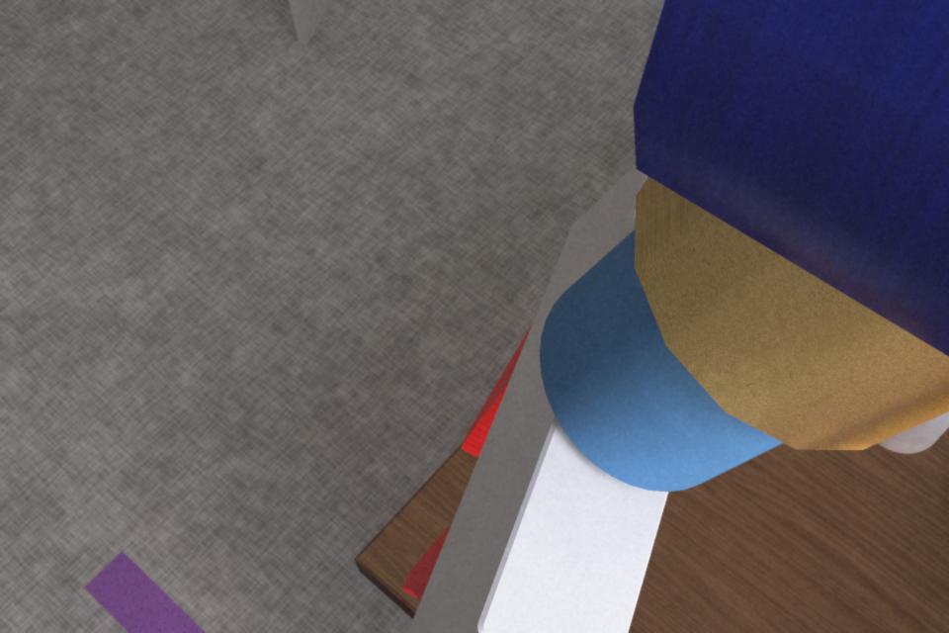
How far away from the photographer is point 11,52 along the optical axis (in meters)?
2.01

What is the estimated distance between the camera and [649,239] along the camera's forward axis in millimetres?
203

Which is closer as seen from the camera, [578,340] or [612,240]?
[578,340]

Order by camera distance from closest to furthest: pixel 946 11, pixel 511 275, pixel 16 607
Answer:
pixel 946 11 → pixel 16 607 → pixel 511 275

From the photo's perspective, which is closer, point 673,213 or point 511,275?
point 673,213

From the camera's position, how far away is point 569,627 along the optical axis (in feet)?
0.76

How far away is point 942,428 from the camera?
678 millimetres

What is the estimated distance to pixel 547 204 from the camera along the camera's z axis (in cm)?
183.0

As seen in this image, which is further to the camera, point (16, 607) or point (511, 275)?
point (511, 275)

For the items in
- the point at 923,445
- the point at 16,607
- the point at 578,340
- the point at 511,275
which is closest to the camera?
the point at 578,340

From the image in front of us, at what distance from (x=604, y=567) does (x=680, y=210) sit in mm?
86

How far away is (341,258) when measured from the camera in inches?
70.43

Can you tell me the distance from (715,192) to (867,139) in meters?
0.03

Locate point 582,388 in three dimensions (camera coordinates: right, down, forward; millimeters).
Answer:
(23, 15, 238)

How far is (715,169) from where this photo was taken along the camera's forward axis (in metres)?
0.16

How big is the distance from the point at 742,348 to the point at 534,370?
10.5cm

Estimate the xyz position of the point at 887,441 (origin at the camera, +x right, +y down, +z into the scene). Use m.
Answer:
(0.256, 0.078, 0.703)

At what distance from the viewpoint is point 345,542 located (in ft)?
5.14

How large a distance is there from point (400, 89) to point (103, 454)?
783 mm

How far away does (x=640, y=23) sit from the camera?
2010mm

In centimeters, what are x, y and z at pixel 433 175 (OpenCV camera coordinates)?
(-6.7, -23.1, 186.2)

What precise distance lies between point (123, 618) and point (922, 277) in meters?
0.38

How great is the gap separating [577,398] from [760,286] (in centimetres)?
6.9
